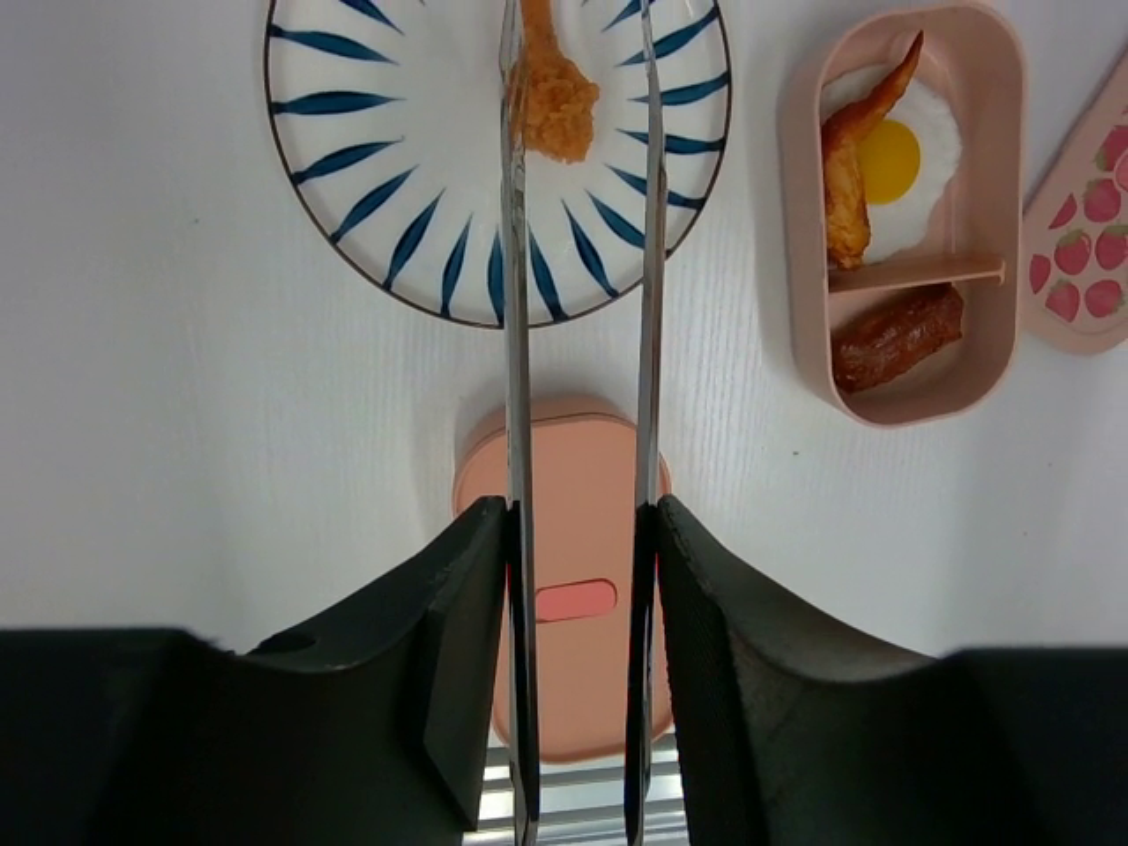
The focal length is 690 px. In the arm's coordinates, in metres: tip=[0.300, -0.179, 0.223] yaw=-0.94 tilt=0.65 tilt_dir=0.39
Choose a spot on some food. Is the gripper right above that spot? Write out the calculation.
Food: at (906, 330)
Going straight down, the gripper lands at: (513, 368)
Offset right in the image ≈ 0.202 m
Offset up in the image ≈ 0.014 m
Image right, in the arm's axes = (cos(yaw), sin(yaw)) = (cos(-0.94), sin(-0.94)) = (0.590, -0.808)
Image up, in the arm's axes = (-sin(yaw), cos(yaw)) = (0.808, 0.590)
Move = offset right · image right + offset up · image up = 0.202 · (0.590, -0.808) + 0.014 · (0.808, 0.590) = (0.130, -0.155) m
Target = tip + move = (0.300, -0.179) + (0.130, -0.155) = (0.430, -0.334) m
Length of the move = √(0.130² + (-0.155)²) = 0.202 m
Lined up (within 0.02 m)? 0.202 ≥ 0.02, so no
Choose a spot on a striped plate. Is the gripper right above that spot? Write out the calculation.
Striped plate: at (381, 87)
Going straight down, the gripper lands at: (513, 368)
Offset right in the image ≈ -0.053 m
Offset up in the image ≈ 0.126 m
Image right, in the arm's axes = (cos(yaw), sin(yaw)) = (cos(-0.94), sin(-0.94)) = (0.590, -0.808)
Image up, in the arm's axes = (-sin(yaw), cos(yaw)) = (0.808, 0.590)
Move = offset right · image right + offset up · image up = -0.053 · (0.590, -0.808) + 0.126 · (0.808, 0.590) = (0.071, 0.117) m
Target = tip + move = (0.300, -0.179) + (0.071, 0.117) = (0.371, -0.062) m
Length of the move = √(0.071² + 0.117²) = 0.137 m
Lined up (within 0.02 m)? 0.137 ≥ 0.02, so no
